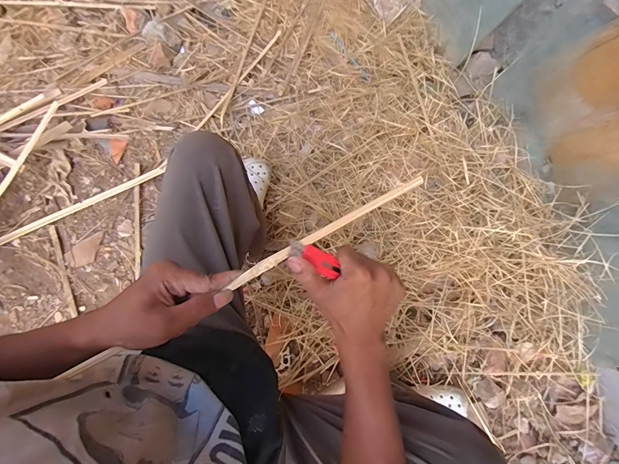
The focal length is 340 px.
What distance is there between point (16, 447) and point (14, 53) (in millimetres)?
1245

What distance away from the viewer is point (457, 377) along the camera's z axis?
0.812 metres

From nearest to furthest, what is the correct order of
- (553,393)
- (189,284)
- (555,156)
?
(189,284), (553,393), (555,156)

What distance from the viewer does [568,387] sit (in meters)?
0.815

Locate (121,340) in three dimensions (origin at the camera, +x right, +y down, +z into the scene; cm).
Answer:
(-16.4, 9.4, 29.4)

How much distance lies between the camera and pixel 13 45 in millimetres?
1018

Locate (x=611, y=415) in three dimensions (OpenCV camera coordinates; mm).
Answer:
(703, 426, 783)

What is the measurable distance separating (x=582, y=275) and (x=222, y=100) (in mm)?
1062

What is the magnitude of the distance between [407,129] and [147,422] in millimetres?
907

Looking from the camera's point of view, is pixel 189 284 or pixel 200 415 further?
pixel 200 415

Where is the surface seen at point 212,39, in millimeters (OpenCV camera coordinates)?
(-308, -612, 1070)

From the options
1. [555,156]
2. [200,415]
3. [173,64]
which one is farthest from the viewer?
[173,64]

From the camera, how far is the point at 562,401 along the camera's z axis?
81.9 cm

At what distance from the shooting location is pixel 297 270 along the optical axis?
32.6 cm

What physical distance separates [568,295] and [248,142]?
3.041 ft

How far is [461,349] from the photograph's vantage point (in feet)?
2.519

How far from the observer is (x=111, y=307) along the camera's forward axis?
0.310m

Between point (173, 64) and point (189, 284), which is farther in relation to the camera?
point (173, 64)

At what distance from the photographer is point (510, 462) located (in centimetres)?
78.9

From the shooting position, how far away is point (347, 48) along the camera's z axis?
1.051 metres

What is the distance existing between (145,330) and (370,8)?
1.200 m

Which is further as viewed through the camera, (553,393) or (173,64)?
(173,64)

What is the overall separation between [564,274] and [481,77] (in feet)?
2.155
